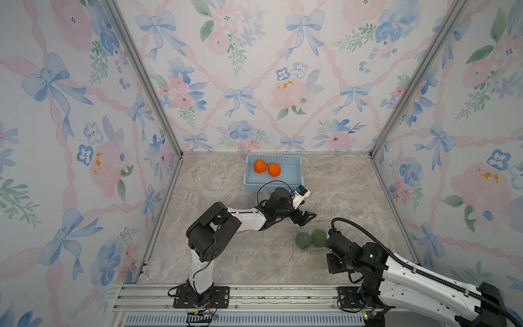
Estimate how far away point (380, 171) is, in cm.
120.6
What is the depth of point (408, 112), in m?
0.98
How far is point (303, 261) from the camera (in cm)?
84.3
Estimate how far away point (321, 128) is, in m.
1.14
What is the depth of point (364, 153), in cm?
125.9
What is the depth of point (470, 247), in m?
0.67
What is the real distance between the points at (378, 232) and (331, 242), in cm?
43.1
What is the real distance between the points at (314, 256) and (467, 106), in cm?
76.6
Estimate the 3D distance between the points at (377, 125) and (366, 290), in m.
0.84
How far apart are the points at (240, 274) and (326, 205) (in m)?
0.52
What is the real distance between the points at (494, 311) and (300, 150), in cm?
98.0
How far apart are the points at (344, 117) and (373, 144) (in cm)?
30.3
